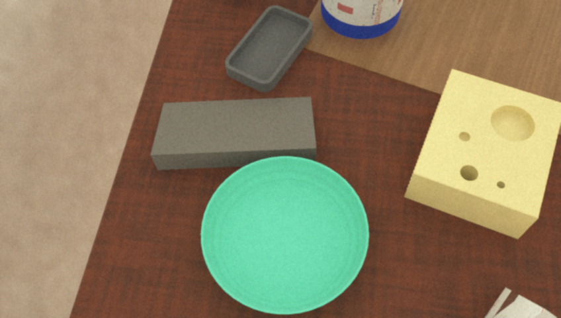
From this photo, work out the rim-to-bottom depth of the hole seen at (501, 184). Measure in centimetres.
0.6 cm
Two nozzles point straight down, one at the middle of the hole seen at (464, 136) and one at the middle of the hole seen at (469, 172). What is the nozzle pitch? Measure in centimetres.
2.6 cm
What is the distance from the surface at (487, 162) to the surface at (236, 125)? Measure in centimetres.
16.8 cm
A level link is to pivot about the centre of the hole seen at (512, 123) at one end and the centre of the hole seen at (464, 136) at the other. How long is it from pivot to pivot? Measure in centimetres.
3.4 cm
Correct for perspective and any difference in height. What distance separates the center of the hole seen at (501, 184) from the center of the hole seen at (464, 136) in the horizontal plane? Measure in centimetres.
3.8 cm
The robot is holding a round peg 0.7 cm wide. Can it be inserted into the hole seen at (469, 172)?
Yes
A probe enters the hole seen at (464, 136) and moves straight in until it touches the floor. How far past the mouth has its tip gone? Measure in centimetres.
0.4 cm
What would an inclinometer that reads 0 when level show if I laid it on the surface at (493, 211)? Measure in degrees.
90 degrees
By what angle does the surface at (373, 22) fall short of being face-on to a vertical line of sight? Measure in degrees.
89 degrees
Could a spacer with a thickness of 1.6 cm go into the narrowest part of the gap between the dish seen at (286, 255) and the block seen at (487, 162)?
Yes
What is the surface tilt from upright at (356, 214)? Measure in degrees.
32 degrees
